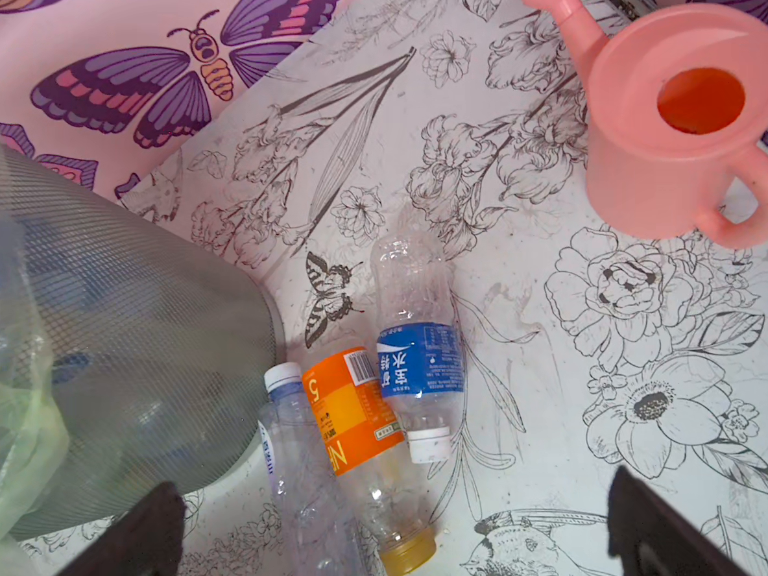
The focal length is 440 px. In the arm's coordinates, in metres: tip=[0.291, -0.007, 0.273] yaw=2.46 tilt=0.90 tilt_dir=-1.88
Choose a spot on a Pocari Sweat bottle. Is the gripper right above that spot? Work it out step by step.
Pocari Sweat bottle: pixel (417, 344)
Spot straight below the gripper: (547, 457)
Offset right in the image ≈ -0.075 m
Offset up in the image ≈ 0.072 m
Image right, in the arm's axes = (cos(yaw), sin(yaw)) = (cos(2.46), sin(2.46)) = (-0.777, 0.630)
Image up, in the arm's axes = (-sin(yaw), cos(yaw)) = (-0.630, -0.777)
Move = offset right · image right + offset up · image up = -0.075 · (-0.777, 0.630) + 0.072 · (-0.630, -0.777) = (0.013, -0.103) m
New position = tip + move = (0.291, -0.007) + (0.013, -0.103) = (0.304, -0.110) m
Length of the move = √(0.013² + (-0.103)²) = 0.104 m
Lined up (within 0.02 m)? 0.104 ≥ 0.02, so no
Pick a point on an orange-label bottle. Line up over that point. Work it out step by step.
Orange-label bottle: pixel (361, 431)
Spot straight below the gripper: (547, 457)
Offset right in the image ≈ -0.122 m
Offset up in the image ≈ 0.016 m
Image right, in the arm's axes = (cos(yaw), sin(yaw)) = (cos(2.46), sin(2.46)) = (-0.777, 0.630)
Image up, in the arm's axes = (-sin(yaw), cos(yaw)) = (-0.630, -0.777)
Move = offset right · image right + offset up · image up = -0.122 · (-0.777, 0.630) + 0.016 · (-0.630, -0.777) = (0.085, -0.089) m
New position = tip + move = (0.291, -0.007) + (0.085, -0.089) = (0.376, -0.096) m
Length of the move = √(0.085² + (-0.089)²) = 0.123 m
Lined up already (within 0.02 m)? 0.123 ≥ 0.02, so no
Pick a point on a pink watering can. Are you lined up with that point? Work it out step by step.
Pink watering can: pixel (685, 82)
Spot straight below the gripper: (547, 457)
Offset right in the image ≈ 0.108 m
Offset up in the image ≈ 0.189 m
Image right, in the arm's axes = (cos(yaw), sin(yaw)) = (cos(2.46), sin(2.46)) = (-0.777, 0.630)
Image up, in the arm's axes = (-sin(yaw), cos(yaw)) = (-0.630, -0.777)
Move = offset right · image right + offset up · image up = 0.108 · (-0.777, 0.630) + 0.189 · (-0.630, -0.777) = (-0.203, -0.079) m
New position = tip + move = (0.291, -0.007) + (-0.203, -0.079) = (0.088, -0.086) m
Length of the move = √((-0.203)² + (-0.079)²) = 0.218 m
Lined up (within 0.02 m)? 0.218 ≥ 0.02, so no
